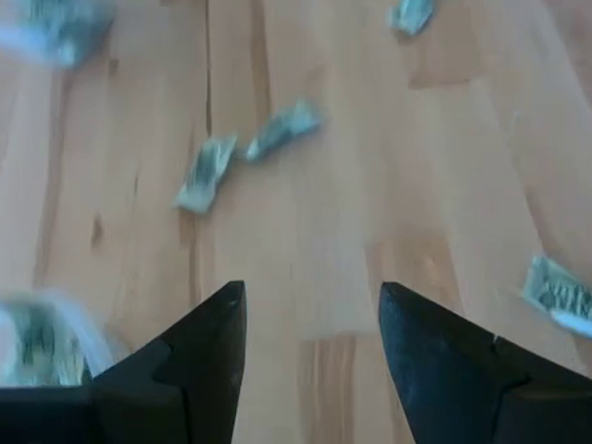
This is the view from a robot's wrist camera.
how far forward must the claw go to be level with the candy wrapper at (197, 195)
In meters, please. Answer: ~0.159m
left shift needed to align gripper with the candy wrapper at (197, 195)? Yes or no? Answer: Yes
